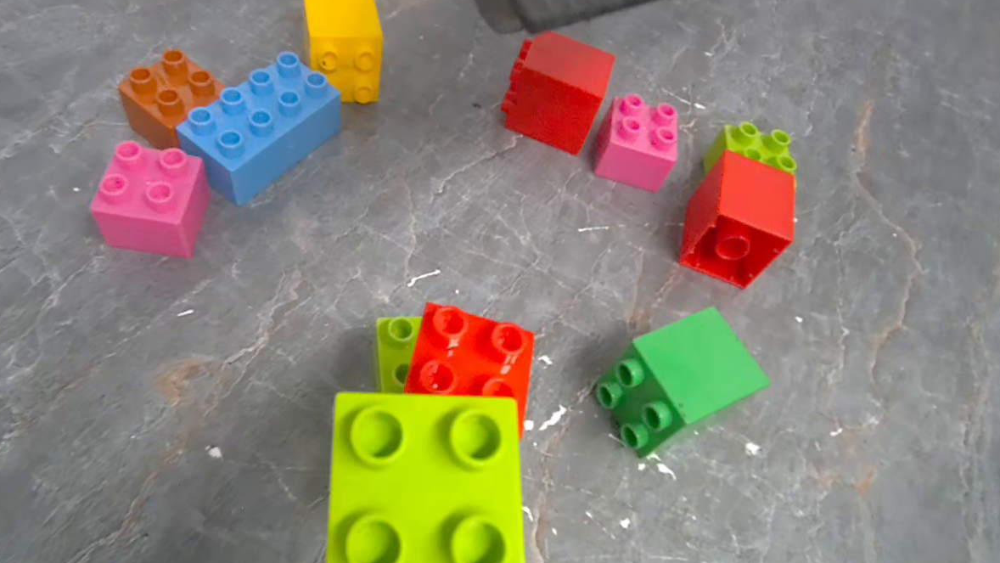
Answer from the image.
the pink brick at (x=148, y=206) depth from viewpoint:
20.6 cm
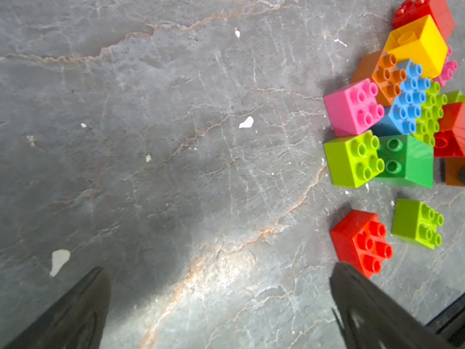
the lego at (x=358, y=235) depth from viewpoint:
17.1 cm
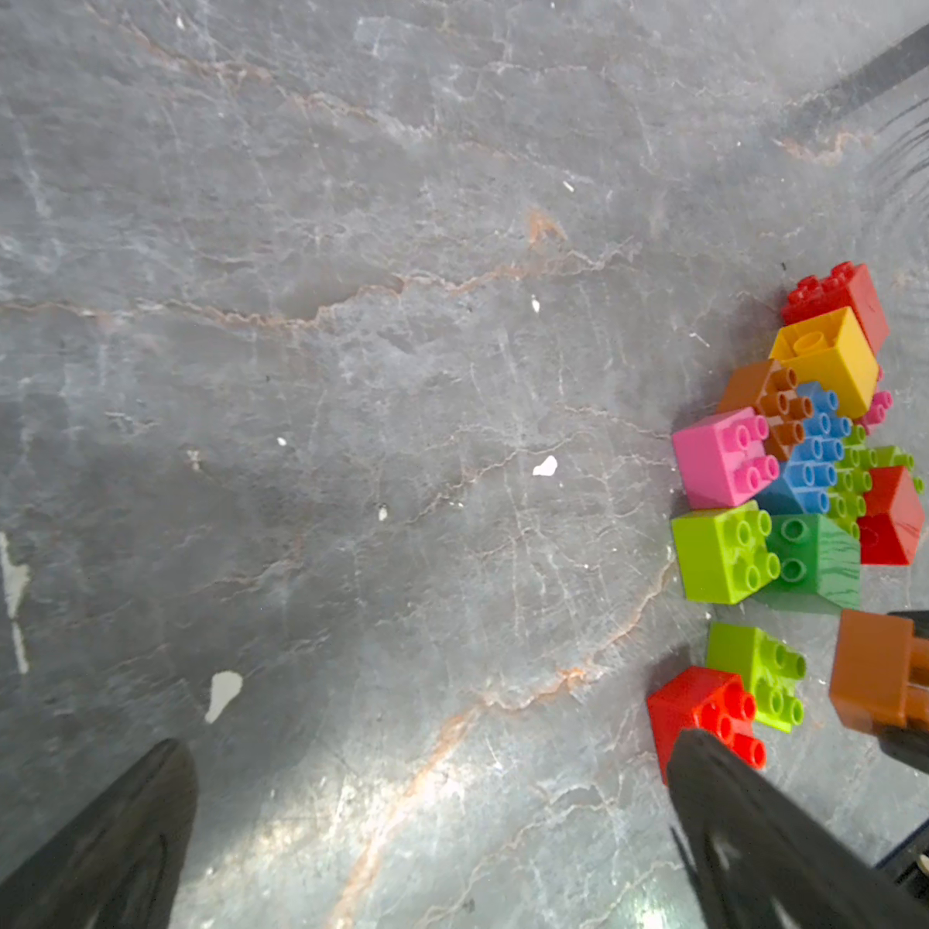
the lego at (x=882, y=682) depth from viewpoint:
17.1 cm
